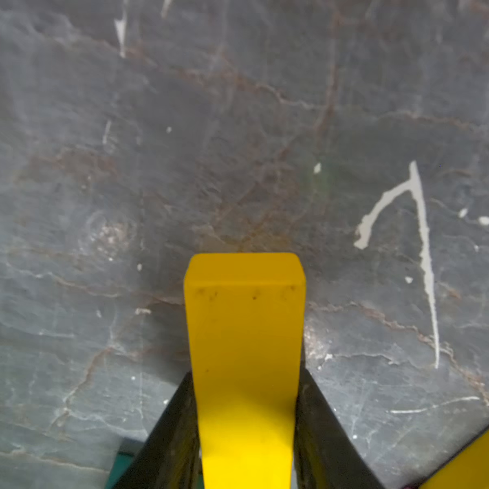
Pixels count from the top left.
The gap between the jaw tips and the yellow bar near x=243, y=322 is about 4.2 centimetres.
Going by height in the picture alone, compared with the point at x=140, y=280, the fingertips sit lower.
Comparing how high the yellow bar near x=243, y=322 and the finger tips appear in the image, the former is higher.
